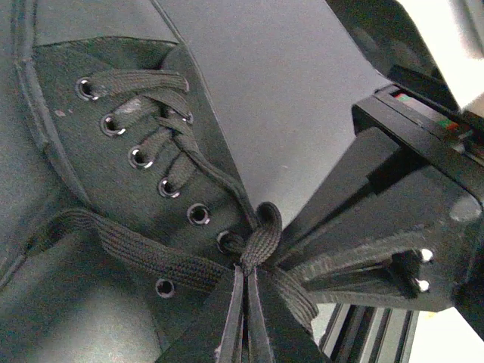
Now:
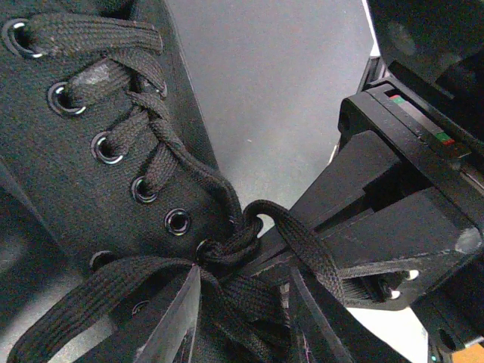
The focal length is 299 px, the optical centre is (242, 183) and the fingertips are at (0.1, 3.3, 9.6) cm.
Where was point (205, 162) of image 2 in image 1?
[223, 170]
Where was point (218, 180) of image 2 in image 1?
[229, 182]
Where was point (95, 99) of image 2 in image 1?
[130, 123]
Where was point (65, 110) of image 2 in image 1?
[111, 132]
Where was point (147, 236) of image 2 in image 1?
[171, 224]
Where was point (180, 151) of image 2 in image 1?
[197, 157]
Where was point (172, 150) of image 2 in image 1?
[191, 157]
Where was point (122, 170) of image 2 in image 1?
[150, 173]
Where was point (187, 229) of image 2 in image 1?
[207, 221]
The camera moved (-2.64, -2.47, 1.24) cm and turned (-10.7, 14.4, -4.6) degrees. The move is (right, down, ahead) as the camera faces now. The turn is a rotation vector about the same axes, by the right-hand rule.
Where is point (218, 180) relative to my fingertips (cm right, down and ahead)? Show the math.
Match in image 1: (229, 182)
Lens distortion: small
Corrected for the turn = (229, 182) rotated by (10.7, -14.4, 4.6) degrees = (153, 120)
Parallax in x = 153 − 218 = -65 px
Pixels from centre = 153 − 242 = -89 px
Depth = (focal length × move right − pixels from centre × move ahead) ÷ parallax = (299 × (-2.64) − (-89) × 1.24) ÷ (-65) = (-789.36 − (-110.36)) ÷ (-65) = -679 ÷ (-65) = 10.4 cm
Right of the camera = (x − centre x) × depth ÷ focal length = (218 − 242) × 10.4 ÷ 299 = -0.8 cm
Down from the camera = (y − centre y) × depth ÷ focal length = (180 − 183) × 10.4 ÷ 299 = -0.1 cm
From the fingertips = (right, down, depth) − fingertips = (-0.8, -0.1, 10.4) − (0.1, 3.3, 9.6) = (-0.9, -3.4, 0.8) cm
Would the fingertips close on that exact spot? no
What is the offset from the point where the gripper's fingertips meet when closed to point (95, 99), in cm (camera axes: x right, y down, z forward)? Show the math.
Match in image 1: (130, 123)
Lens distortion: small
Corrected for the turn = (130, 123) rotated by (10.7, -14.4, 4.6) degrees = (31, 33)
Parallax in y = 33 − 99 = -66 px
Pixels from centre = 33 − 183 = -150 px
Depth = (focal length × move down − pixels from centre × move ahead) ÷ parallax = (299 × (-2.47) − (-150) × 1.24) ÷ (-66) = (-738.53 − (-186)) ÷ (-66) = -552.53 ÷ (-66) = 8.4 cm
Right of the camera = (x − centre x) × depth ÷ focal length = (95 − 242) × 8.4 ÷ 299 = -4.1 cm
Down from the camera = (y − centre y) × depth ÷ focal length = (99 − 183) × 8.4 ÷ 299 = -2.4 cm
From the fingertips = (right, down, depth) − fingertips = (-4.1, -2.4, 8.4) − (0.1, 3.3, 9.6) = (-4.2, -5.7, -1.2) cm
Would the fingertips close on that exact spot? no
